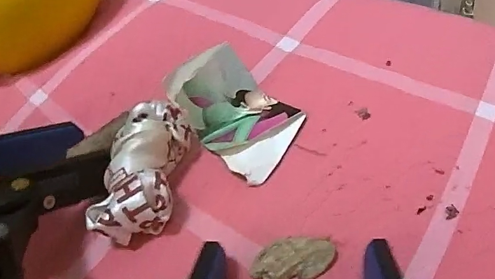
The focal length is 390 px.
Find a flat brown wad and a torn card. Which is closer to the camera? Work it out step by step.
Flat brown wad: pixel (294, 259), depth ≈ 12.2 cm
Torn card: pixel (250, 140), depth ≈ 15.7 cm
Comparison: 12.2 < 15.7
Answer: flat brown wad
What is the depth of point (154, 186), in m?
0.125
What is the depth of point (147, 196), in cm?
12.3
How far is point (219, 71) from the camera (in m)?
0.157
